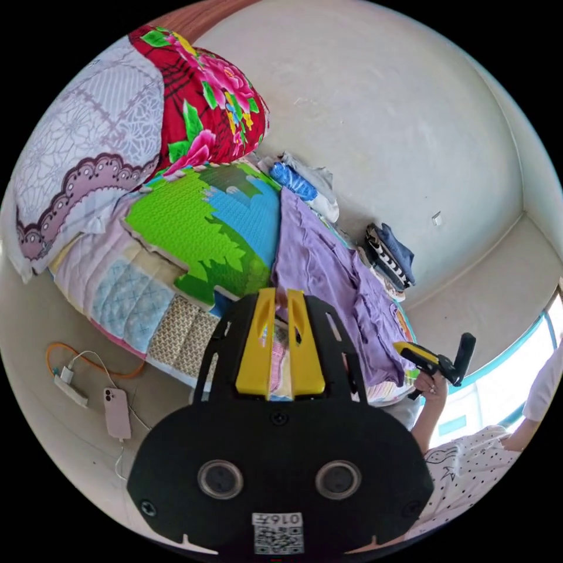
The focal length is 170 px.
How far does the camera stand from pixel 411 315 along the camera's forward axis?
200.0 centimetres

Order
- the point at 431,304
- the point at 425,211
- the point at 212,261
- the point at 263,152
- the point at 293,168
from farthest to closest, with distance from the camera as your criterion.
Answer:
the point at 431,304, the point at 425,211, the point at 263,152, the point at 293,168, the point at 212,261

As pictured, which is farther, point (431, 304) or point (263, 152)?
point (431, 304)

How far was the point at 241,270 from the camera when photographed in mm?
248

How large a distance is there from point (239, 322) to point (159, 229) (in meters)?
0.20

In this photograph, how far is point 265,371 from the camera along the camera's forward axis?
2.61 inches

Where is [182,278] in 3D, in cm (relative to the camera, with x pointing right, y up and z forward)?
(-12.4, 0.8, 17.7)

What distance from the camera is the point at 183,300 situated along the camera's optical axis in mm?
174

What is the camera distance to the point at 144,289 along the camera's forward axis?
0.15 metres

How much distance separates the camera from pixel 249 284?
24.7cm

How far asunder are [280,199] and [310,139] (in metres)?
0.68

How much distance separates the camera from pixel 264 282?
27.0 cm

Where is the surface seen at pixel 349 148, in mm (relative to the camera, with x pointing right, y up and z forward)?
(411, 878, 788)

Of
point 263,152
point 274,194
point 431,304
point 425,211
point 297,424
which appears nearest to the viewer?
point 297,424

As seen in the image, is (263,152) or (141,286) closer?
(141,286)

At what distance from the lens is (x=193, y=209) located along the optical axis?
234 millimetres

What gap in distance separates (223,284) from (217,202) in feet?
0.59

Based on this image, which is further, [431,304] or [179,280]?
[431,304]

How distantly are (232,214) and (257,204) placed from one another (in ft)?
0.39

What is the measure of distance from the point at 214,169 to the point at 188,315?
0.38 metres

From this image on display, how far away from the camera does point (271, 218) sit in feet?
1.29

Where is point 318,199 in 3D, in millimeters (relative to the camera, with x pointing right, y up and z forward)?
(158, 401, 701)

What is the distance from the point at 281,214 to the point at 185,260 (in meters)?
0.32
